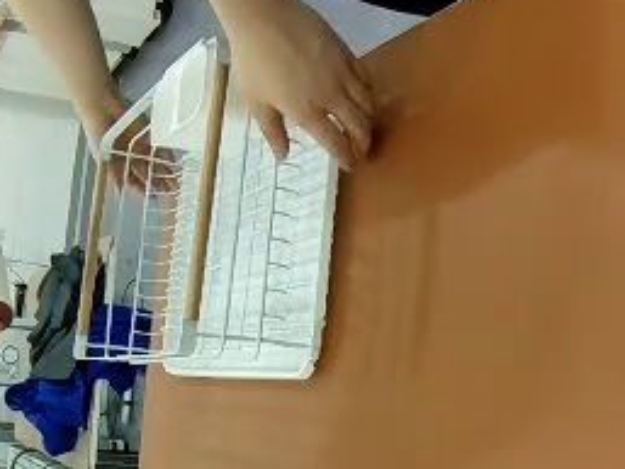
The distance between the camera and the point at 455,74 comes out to 0.728 metres.
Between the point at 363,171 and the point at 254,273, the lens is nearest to the point at 363,171.
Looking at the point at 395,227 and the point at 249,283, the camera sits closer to the point at 395,227.
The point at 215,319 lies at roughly 1.098 metres from the camera.
